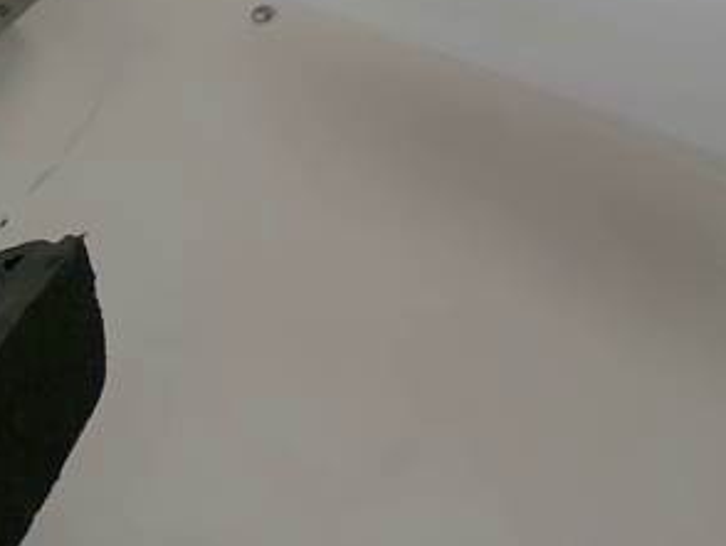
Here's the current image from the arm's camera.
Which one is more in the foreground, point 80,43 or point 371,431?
point 371,431
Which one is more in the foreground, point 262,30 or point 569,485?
point 569,485
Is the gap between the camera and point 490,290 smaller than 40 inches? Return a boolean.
true
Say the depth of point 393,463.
approximately 18.5 inches
